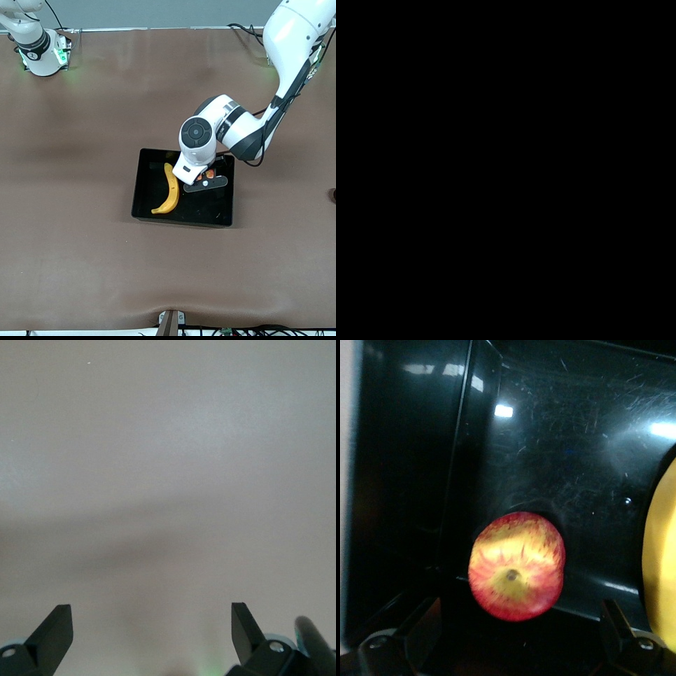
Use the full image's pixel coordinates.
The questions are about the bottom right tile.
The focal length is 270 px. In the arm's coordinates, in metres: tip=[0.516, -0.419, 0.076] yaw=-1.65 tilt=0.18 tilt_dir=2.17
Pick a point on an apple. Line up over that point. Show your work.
Apple: at (516, 565)
Where the gripper would land: (523, 604)
Error right in the image ≈ -0.003 m
Error up in the image ≈ 0.027 m
Image right, in the arm's axes = (cos(yaw), sin(yaw)) = (cos(-1.65), sin(-1.65)) = (-0.079, -0.997)
Image up, in the arm's axes = (-sin(yaw), cos(yaw)) = (0.997, -0.079)
Move = error right × image right + error up × image up = -0.003 × (-0.079, -0.997) + 0.027 × (0.997, -0.079) = (0.027, 0.001) m
Goal = tip + move = (0.516, -0.419) + (0.027, 0.001) = (0.543, -0.418) m
Length of the move = √(0.027² + 0.001²) = 0.027 m
Already lined up (within 0.02 m)? 0.027 ≥ 0.02, so no
